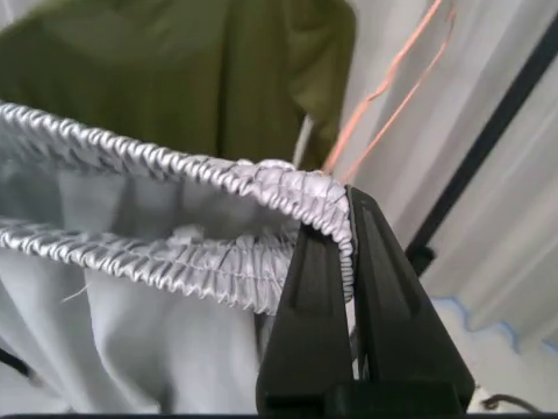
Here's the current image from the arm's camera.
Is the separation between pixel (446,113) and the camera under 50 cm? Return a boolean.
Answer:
False
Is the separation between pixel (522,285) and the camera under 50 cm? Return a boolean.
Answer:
False
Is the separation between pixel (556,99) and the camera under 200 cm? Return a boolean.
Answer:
True
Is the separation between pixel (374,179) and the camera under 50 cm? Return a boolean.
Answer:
False
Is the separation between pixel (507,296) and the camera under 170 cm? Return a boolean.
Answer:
True
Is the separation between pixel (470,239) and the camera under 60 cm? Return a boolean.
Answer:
False
